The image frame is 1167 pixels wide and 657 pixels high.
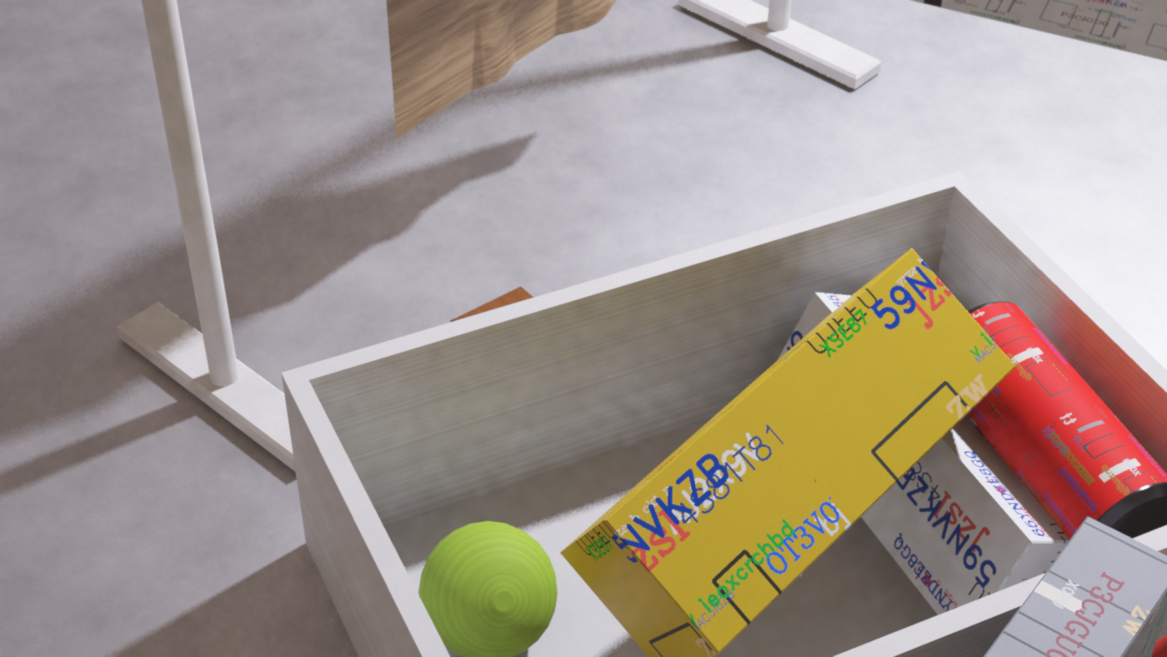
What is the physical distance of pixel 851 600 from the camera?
34.27 inches

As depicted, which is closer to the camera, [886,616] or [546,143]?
[886,616]

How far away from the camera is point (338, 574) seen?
83.2 cm

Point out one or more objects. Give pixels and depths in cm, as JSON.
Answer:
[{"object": "can", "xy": [1064, 435], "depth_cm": 80.1}]

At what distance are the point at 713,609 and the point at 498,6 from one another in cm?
43.8

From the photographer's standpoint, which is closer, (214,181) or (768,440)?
(768,440)

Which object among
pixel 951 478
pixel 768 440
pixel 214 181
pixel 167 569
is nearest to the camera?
pixel 768 440

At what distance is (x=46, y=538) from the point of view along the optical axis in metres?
0.900

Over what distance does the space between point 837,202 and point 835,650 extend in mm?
360

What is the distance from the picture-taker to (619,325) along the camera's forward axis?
885mm

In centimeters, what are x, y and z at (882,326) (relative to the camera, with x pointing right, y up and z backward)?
(13.4, 0.1, -78.4)

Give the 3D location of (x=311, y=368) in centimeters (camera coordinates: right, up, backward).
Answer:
(-12.8, -1.9, -82.2)

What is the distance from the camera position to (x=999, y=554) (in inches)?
31.46

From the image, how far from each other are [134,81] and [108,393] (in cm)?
31.4

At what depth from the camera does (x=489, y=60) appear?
40.80 inches

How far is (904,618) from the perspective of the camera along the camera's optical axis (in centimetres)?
86.3

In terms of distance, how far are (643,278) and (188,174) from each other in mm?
232

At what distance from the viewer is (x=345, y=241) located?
1082mm
